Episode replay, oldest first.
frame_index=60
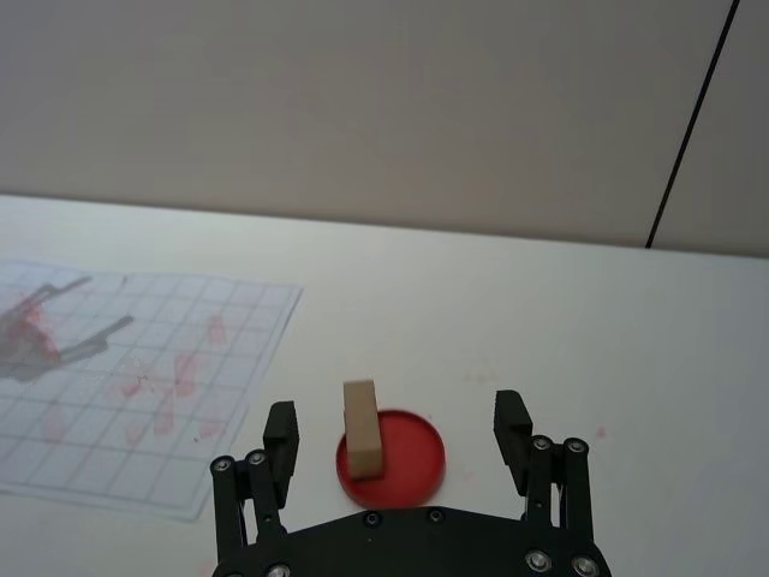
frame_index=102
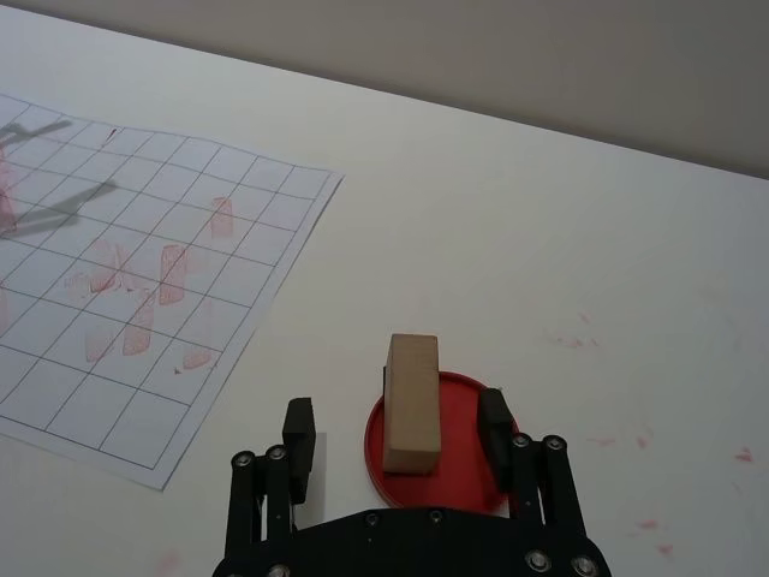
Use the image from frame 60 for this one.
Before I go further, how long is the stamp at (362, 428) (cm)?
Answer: 5.4 cm
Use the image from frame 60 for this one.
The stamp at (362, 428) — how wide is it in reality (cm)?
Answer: 1.8 cm
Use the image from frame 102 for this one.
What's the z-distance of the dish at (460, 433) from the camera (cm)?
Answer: 19.8 cm
